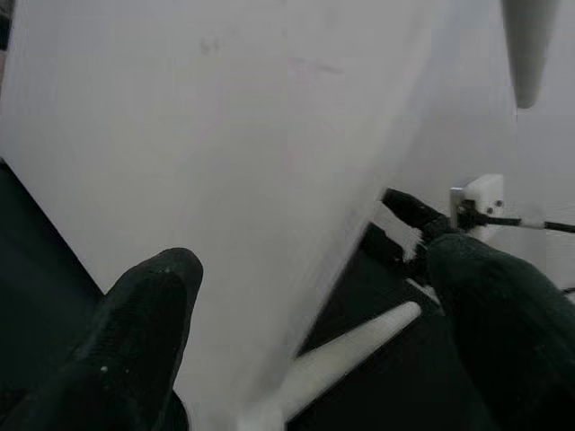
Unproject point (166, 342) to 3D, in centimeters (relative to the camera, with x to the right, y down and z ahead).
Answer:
(-2.4, 2.5, 7.2)

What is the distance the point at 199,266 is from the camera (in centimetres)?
9.8

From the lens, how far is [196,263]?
96 mm

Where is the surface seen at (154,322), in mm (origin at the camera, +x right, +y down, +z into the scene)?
(-26, 21, 69)

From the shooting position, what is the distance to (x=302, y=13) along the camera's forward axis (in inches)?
7.45

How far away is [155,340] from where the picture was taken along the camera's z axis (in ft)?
0.225

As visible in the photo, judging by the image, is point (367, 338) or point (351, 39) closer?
point (351, 39)

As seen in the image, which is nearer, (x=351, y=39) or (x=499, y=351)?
(x=499, y=351)

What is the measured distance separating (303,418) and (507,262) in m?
0.271

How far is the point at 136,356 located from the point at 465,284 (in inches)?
2.65

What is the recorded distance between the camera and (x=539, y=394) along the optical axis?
0.060 meters

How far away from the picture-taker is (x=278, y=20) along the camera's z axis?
0.649ft

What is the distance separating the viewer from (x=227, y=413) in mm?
227

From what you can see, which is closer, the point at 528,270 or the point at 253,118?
the point at 528,270

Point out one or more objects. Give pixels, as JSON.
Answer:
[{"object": "white tabletop", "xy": [224, 161]}]

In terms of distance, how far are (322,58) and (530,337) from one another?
158mm

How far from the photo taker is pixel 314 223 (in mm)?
185

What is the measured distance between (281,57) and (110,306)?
0.166 meters
